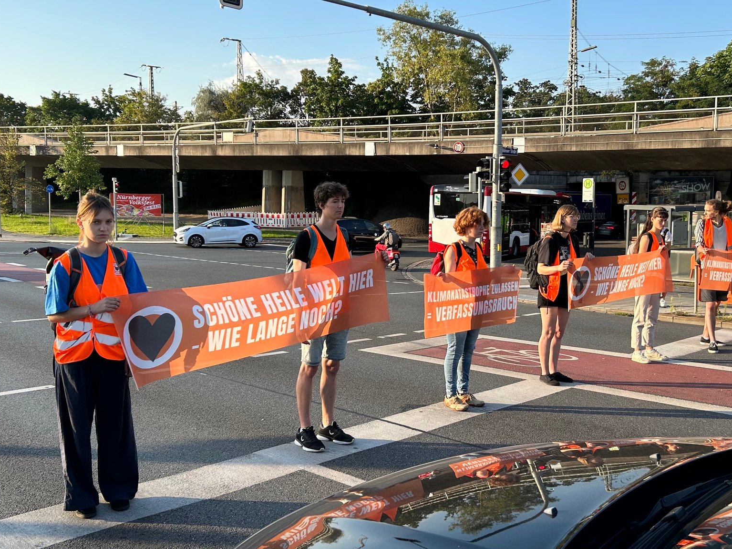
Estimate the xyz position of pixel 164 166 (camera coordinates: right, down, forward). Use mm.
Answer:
(-13927, -7490, 49189)

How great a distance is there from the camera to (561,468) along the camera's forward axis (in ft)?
8.13

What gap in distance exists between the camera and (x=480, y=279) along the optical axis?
22.4ft

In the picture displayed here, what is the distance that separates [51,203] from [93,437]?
217 feet

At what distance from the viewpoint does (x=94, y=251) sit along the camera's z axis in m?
4.11

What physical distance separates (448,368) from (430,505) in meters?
4.11

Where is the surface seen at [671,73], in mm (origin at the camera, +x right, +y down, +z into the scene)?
(29275, -19325, 64654)

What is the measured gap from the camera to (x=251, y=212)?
45.9 metres

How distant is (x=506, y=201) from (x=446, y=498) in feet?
89.7

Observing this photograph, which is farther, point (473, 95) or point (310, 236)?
point (473, 95)

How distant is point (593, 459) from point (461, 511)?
688mm

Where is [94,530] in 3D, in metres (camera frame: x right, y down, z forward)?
(-1.52, 1.43, 4.00)

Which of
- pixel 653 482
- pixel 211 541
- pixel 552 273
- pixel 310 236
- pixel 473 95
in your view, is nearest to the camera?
pixel 653 482

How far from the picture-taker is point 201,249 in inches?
1212

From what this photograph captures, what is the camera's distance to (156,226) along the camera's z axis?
4386cm

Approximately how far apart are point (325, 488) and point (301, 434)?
2.71 ft

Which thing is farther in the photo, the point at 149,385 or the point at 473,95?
the point at 473,95

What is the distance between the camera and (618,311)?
500 inches

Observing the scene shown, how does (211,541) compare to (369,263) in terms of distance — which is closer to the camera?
(211,541)

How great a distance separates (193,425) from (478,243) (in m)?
3.05

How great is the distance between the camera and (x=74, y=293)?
3993 millimetres

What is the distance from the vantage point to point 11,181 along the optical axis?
166 feet

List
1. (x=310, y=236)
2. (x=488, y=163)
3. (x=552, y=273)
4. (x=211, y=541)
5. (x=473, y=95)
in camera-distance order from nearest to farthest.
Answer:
(x=211, y=541) < (x=310, y=236) < (x=552, y=273) < (x=488, y=163) < (x=473, y=95)
